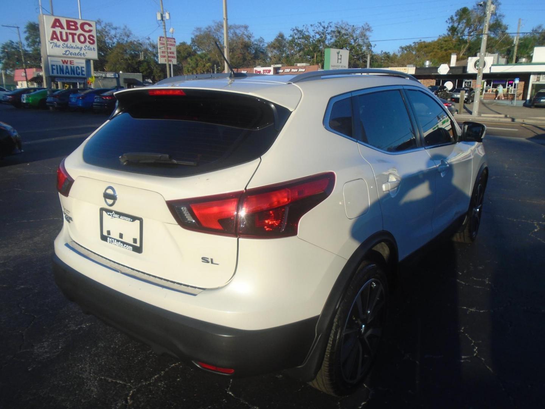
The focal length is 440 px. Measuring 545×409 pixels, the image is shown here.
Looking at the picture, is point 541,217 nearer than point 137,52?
Yes

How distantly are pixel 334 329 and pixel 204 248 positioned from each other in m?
0.79

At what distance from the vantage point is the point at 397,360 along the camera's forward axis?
287 centimetres

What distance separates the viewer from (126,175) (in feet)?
7.47

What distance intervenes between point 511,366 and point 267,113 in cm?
223

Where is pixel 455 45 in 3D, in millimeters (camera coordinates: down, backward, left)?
(-27749, -76500, -31973)

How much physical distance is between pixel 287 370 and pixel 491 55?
204ft

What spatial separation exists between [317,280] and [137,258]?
36.6 inches

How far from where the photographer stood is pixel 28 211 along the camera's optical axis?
6.10 m

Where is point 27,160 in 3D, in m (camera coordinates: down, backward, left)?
(-1.05, -10.33, 5.77)

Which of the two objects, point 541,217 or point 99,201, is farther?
point 541,217

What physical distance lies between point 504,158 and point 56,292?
10605 mm

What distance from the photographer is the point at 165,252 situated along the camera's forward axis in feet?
7.04

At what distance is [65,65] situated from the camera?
114 feet

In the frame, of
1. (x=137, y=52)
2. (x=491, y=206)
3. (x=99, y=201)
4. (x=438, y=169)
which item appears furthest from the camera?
(x=137, y=52)

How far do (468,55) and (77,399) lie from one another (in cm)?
8793

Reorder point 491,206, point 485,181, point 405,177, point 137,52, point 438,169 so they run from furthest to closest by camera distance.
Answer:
point 137,52 > point 491,206 > point 485,181 > point 438,169 > point 405,177

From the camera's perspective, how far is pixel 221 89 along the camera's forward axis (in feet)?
7.64

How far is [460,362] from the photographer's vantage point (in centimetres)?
284

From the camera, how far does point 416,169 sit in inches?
120

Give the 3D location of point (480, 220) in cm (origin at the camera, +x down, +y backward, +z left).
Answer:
(19, -532, -252)

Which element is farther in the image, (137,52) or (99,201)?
(137,52)

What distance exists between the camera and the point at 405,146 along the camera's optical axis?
3.14m
